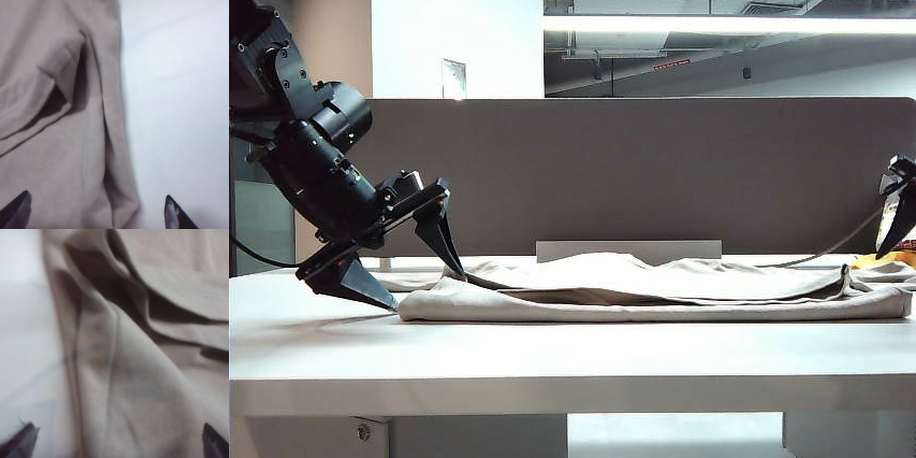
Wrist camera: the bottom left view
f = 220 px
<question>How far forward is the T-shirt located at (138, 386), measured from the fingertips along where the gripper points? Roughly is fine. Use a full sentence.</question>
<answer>Moving straight along its axis, the tool tip reaches the level of the T-shirt located at (138, 386) after 3 centimetres.</answer>
